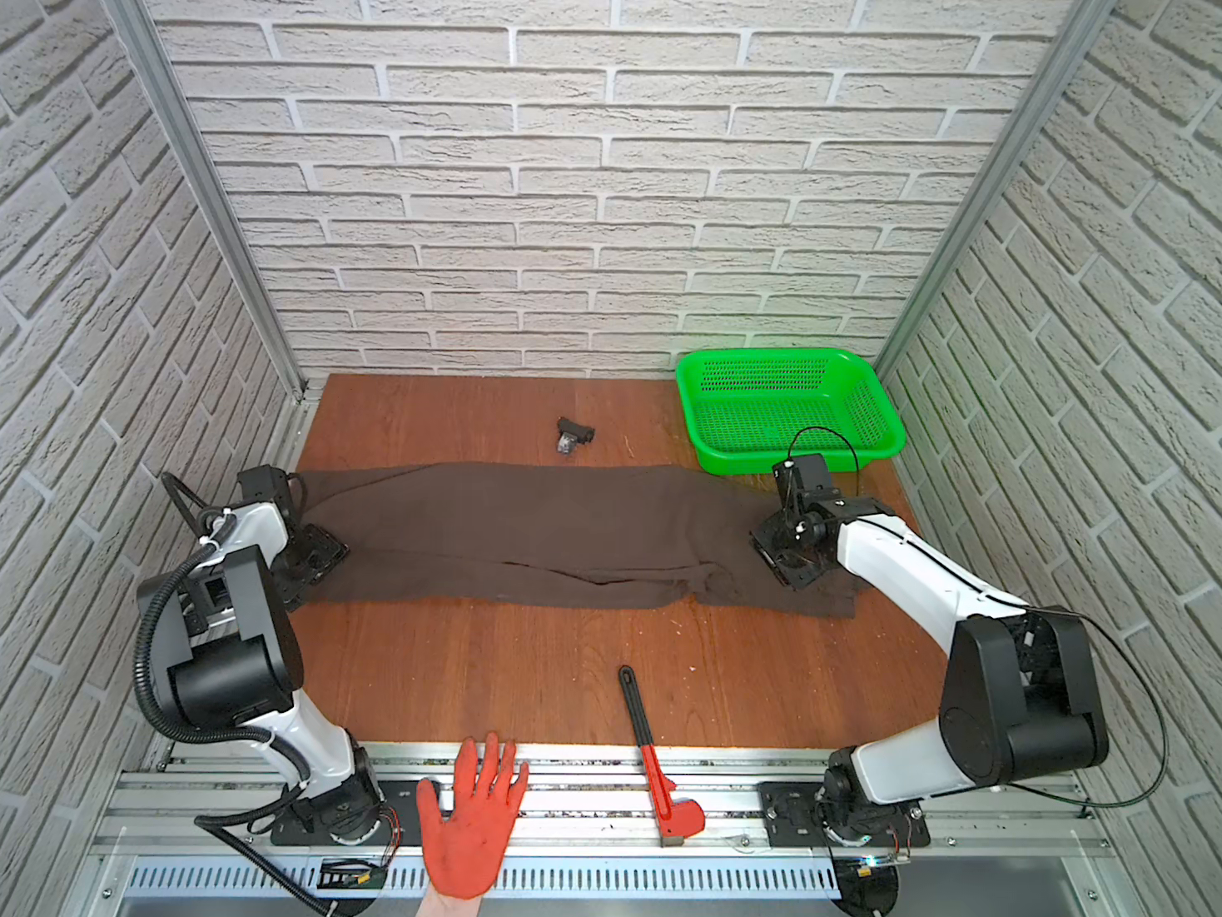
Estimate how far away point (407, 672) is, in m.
0.87
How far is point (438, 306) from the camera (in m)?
1.14
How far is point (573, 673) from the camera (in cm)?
87.3
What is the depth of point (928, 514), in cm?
110.9
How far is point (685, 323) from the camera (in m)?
1.18
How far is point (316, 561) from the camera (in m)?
0.84
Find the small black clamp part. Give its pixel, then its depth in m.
(569, 434), 1.138 m
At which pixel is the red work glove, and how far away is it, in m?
(474, 840), 0.718 m
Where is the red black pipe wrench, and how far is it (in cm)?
(676, 819), 74.3 cm
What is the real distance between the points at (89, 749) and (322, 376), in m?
0.74
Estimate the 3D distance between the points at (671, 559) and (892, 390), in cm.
65.3
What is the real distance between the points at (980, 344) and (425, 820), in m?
1.08
